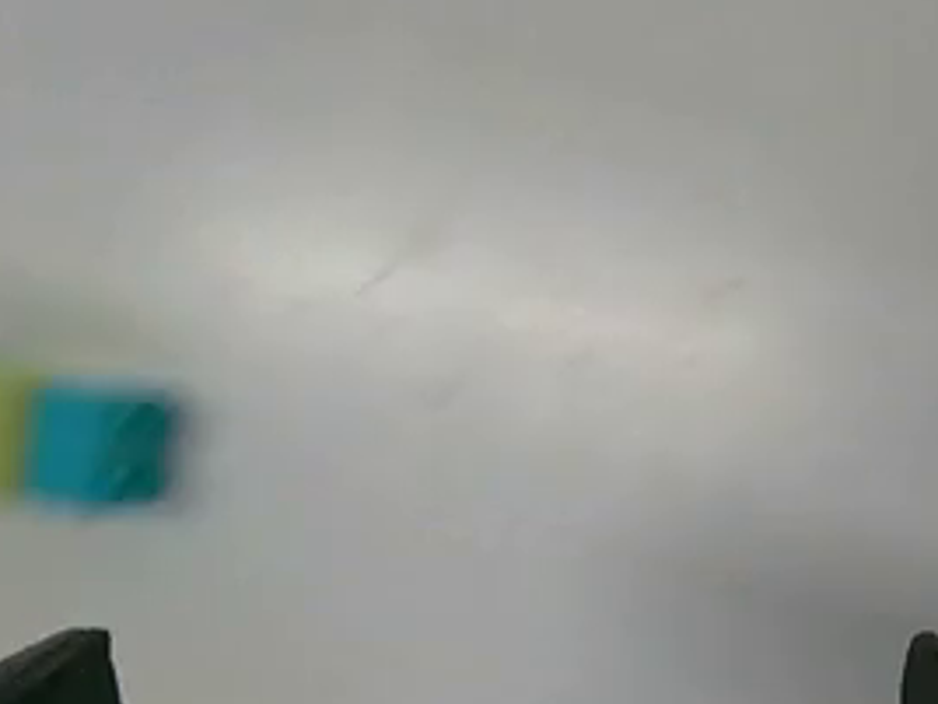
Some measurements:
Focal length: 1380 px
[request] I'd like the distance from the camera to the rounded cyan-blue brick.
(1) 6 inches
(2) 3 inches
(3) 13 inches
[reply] (3) 13 inches
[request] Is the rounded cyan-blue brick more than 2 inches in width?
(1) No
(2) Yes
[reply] (1) No
